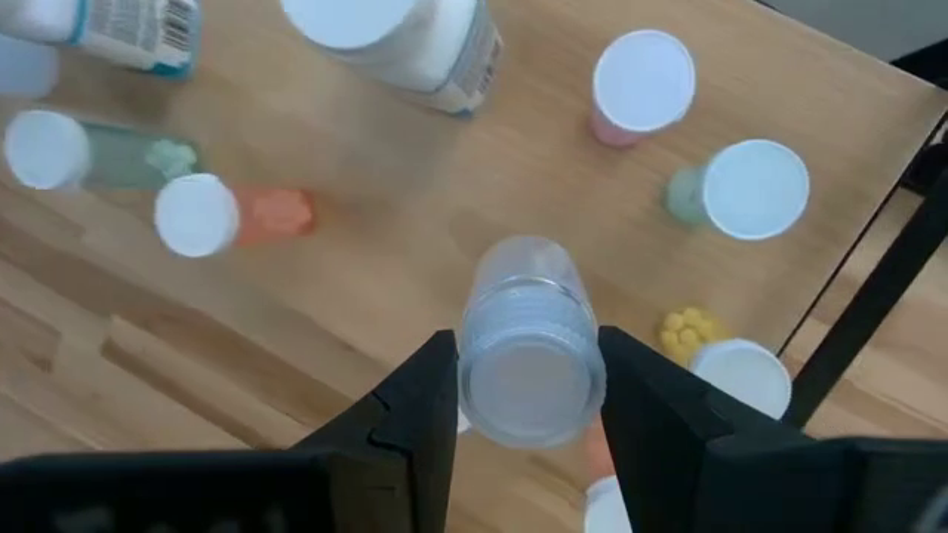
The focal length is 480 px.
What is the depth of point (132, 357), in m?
0.412
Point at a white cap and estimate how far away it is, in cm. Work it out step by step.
Location: (196, 205)
Endpoints: (154, 216), (239, 216)
Size in the image = 239 - 154 = 85 px
Real size ≈ 2.7 cm
Distance from the camera = focal length · real size / size in the image = 480 · 2.7 / 85 = 15.2 cm
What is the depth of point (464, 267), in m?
0.204
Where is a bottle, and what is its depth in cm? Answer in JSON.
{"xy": [139, 34], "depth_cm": 17.9}
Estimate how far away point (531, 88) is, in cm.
19.0
